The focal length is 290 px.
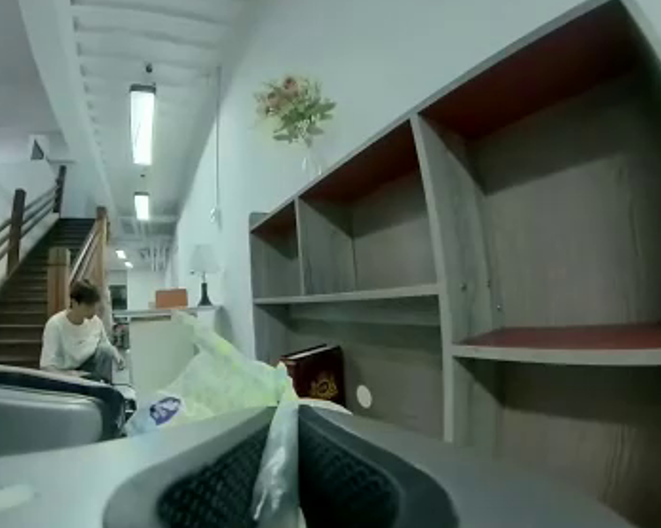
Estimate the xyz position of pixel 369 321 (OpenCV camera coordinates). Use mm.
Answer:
(80, 118, 580)

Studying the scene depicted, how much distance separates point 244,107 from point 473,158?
1350 mm

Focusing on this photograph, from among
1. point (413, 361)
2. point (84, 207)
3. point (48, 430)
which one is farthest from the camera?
point (84, 207)

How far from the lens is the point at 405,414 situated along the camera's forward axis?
0.493 metres

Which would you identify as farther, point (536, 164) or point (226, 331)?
point (226, 331)

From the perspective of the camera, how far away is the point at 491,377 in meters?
0.332

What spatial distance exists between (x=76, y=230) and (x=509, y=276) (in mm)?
4953

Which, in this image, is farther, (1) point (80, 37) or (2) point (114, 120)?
(2) point (114, 120)

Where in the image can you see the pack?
[207,382]

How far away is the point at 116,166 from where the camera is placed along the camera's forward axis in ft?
9.794

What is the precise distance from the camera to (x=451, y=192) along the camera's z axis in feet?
1.098

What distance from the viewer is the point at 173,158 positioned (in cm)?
310.2

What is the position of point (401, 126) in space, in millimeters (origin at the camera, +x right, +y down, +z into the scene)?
(95, -179, 356)

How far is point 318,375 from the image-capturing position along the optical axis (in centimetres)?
57.3

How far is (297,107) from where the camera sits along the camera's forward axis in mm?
584

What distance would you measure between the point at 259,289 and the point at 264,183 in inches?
19.80

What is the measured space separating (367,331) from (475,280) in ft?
0.961

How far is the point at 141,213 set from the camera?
11.547 ft
